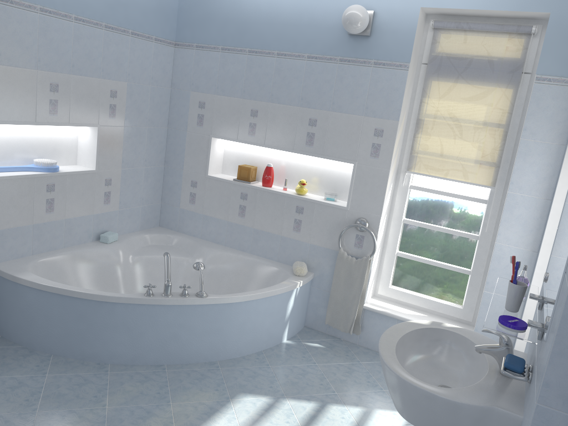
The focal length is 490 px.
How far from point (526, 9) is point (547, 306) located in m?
2.09

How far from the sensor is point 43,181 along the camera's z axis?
129 inches

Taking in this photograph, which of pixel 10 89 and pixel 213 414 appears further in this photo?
pixel 10 89

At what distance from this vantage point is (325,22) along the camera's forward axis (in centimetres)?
348

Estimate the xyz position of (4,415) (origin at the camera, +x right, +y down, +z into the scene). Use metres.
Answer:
(-1.38, 1.00, 2.43)

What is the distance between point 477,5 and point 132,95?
8.26 feet

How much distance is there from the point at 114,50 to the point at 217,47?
0.80 m

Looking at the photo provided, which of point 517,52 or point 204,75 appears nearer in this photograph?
point 517,52

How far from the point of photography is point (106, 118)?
3630mm

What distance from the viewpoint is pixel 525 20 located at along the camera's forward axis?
3.10 meters

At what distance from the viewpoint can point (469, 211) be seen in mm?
3395

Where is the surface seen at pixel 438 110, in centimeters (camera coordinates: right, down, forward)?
(106, -70, 337)

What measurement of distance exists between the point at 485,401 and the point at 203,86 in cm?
322

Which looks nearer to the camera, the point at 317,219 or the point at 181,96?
the point at 317,219

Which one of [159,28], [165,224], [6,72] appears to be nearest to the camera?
[6,72]

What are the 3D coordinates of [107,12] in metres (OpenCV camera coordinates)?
(-1.23, -1.40, 3.43)

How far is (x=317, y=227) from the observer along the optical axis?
3.72m

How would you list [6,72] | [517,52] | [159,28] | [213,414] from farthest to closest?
1. [159,28]
2. [517,52]
3. [6,72]
4. [213,414]

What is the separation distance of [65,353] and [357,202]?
2153 mm

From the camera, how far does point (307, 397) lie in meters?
2.94

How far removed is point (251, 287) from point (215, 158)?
1.13 meters

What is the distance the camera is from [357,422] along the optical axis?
2.77 meters

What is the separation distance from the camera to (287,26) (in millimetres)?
3619
